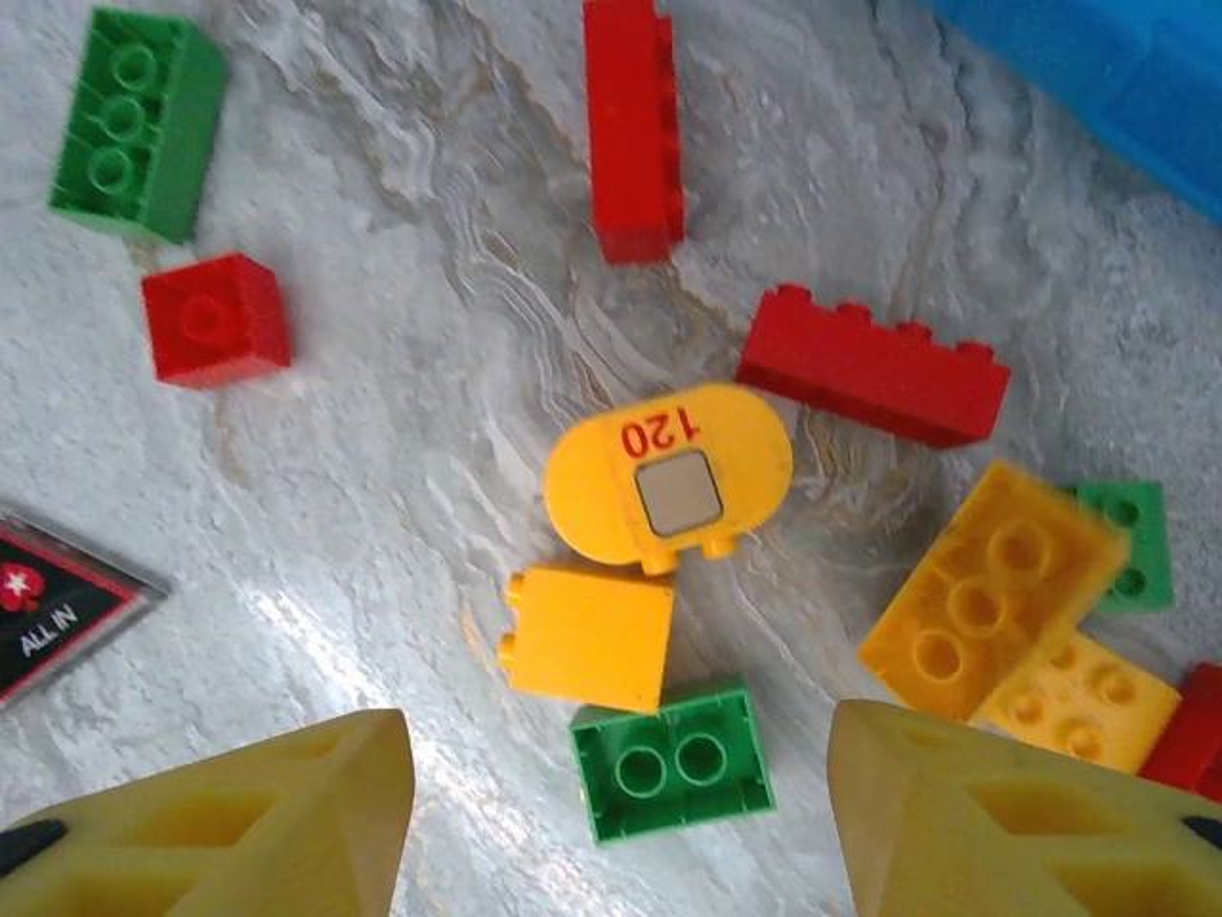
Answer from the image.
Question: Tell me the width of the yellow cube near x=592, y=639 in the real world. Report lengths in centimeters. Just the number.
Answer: 3.7

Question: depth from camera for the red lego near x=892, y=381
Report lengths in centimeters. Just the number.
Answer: 18.4

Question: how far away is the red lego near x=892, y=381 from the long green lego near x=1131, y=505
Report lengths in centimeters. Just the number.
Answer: 6.5

